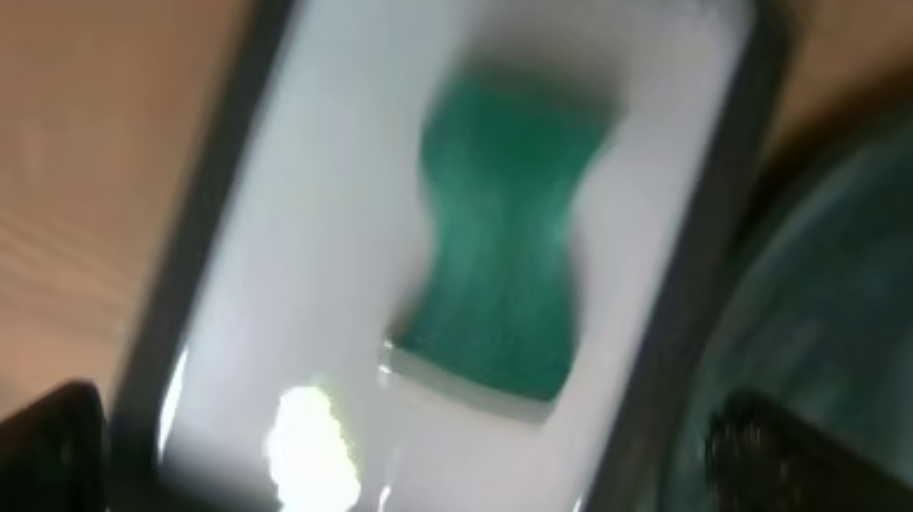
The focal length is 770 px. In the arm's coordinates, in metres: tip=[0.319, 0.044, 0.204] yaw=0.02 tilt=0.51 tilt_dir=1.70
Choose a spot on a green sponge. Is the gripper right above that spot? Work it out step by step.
Green sponge: pixel (508, 234)
Going straight down, the gripper lands at: (439, 272)
Gap right in the picture ≈ 0.025 m
Gap up in the picture ≈ 0.015 m
Picture right, in the arm's axes = (cos(yaw), sin(yaw)) = (cos(0.02), sin(0.02)) = (1.000, 0.020)
Picture up, in the arm's axes = (-sin(yaw), cos(yaw)) = (-0.020, 1.000)
Move = gap right · picture right + gap up · picture up = 0.025 · (1.000, 0.020) + 0.015 · (-0.020, 1.000) = (0.025, 0.015) m
Goal = tip + move = (0.319, 0.044) + (0.025, 0.015) = (0.344, 0.059) m
Length of the move = √(0.025² + 0.015²) = 0.029 m
Lined up (within 0.02 m)? 0.029 ≥ 0.02, so no
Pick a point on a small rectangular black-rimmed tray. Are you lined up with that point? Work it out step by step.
Small rectangular black-rimmed tray: pixel (239, 201)
Going straight down, the gripper lands at: (439, 272)
Gap right in the picture ≈ -0.084 m
Gap up in the picture ≈ 0.026 m
Picture right, in the arm's axes = (cos(yaw), sin(yaw)) = (cos(0.02), sin(0.02)) = (1.000, 0.020)
Picture up, in the arm's axes = (-sin(yaw), cos(yaw)) = (-0.020, 1.000)
Move = gap right · picture right + gap up · picture up = -0.084 · (1.000, 0.020) + 0.026 · (-0.020, 1.000) = (-0.085, 0.024) m
Goal = tip + move = (0.319, 0.044) + (-0.085, 0.024) = (0.234, 0.068) m
Length of the move = √((-0.085)² + 0.024²) = 0.088 m
Lined up (within 0.02 m)? 0.088 ≥ 0.02, so no
